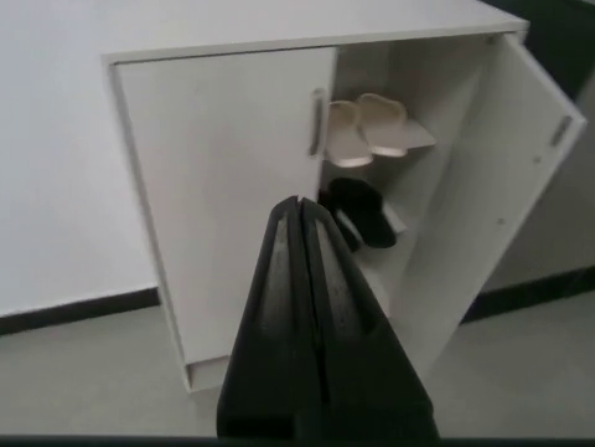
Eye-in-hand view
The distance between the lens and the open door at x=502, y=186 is 0.572 m.
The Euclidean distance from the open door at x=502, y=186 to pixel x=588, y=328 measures 0.766 m.
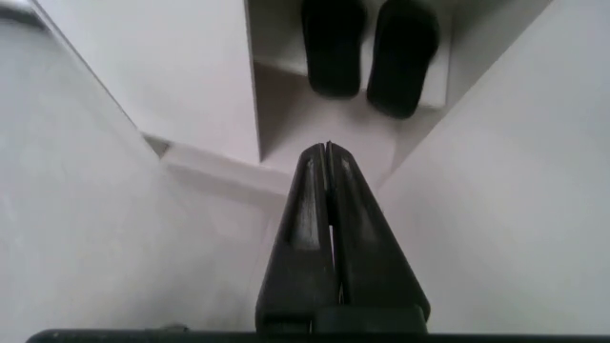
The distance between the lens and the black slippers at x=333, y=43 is 0.479 m.
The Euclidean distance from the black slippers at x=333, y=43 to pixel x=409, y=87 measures 0.134 m.
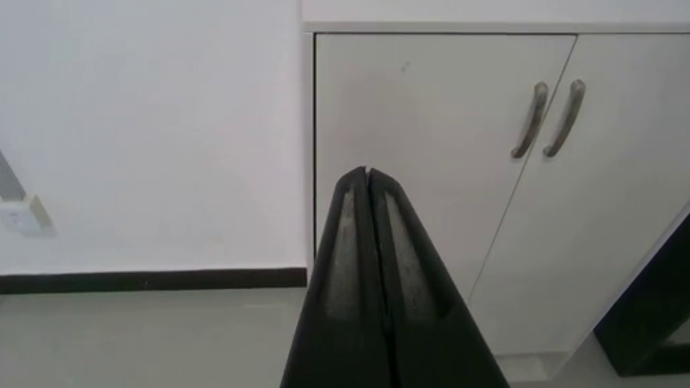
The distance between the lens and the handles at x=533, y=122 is 0.433 m.
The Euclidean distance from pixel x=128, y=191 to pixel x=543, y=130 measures 0.688 m.
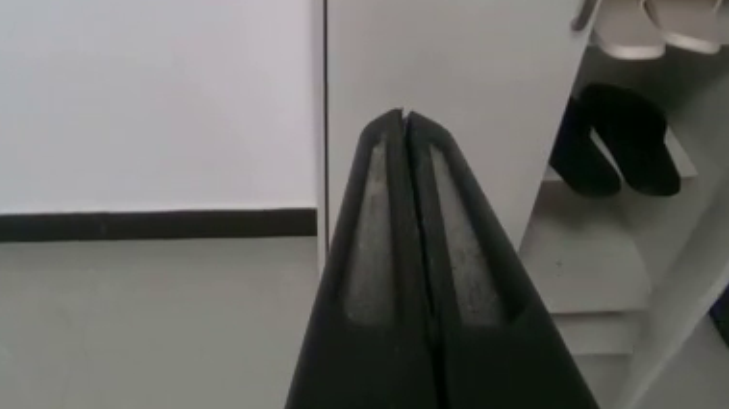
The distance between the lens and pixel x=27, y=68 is 0.812 m.
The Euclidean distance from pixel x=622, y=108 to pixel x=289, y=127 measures 0.457 m.
